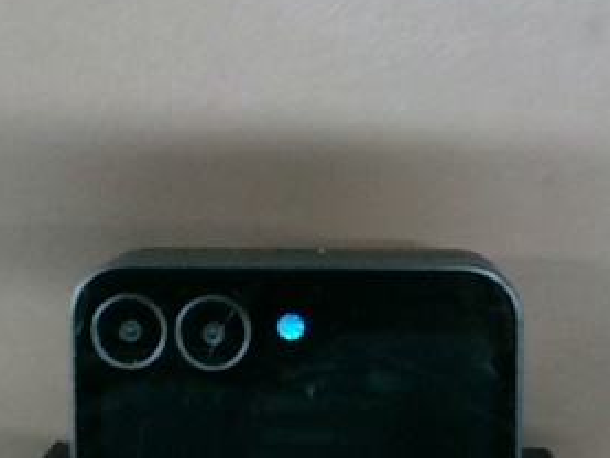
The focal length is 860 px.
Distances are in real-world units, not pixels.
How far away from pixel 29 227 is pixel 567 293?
4.34 inches

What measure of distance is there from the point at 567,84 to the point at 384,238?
4.7 centimetres

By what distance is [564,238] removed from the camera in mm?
170

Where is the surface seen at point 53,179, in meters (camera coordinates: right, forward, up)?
(-0.051, 0.176, 0.010)

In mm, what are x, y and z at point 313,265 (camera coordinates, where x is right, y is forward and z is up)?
(1, 133, -5)

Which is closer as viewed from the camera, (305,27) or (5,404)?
(305,27)

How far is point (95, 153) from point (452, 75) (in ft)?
0.240

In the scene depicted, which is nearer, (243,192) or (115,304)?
(115,304)

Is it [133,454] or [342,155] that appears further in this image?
[342,155]

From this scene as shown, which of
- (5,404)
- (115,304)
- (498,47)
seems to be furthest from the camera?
(5,404)

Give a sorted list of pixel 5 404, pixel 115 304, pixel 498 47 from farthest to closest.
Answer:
1. pixel 5 404
2. pixel 498 47
3. pixel 115 304

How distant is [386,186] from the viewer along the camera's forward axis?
17.1cm

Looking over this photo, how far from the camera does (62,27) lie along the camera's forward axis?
0.555ft

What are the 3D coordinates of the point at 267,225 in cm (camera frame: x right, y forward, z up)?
(-0.7, 17.4, 0.1)

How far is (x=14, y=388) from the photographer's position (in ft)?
0.608

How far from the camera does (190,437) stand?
5.38 inches

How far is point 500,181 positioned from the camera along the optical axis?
16.9 centimetres

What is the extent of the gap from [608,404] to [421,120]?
0.070 metres

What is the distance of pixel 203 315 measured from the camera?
0.133 meters

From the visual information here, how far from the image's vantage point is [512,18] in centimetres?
16.2

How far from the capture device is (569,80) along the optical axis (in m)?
0.163

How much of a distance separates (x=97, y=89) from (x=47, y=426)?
0.072 m
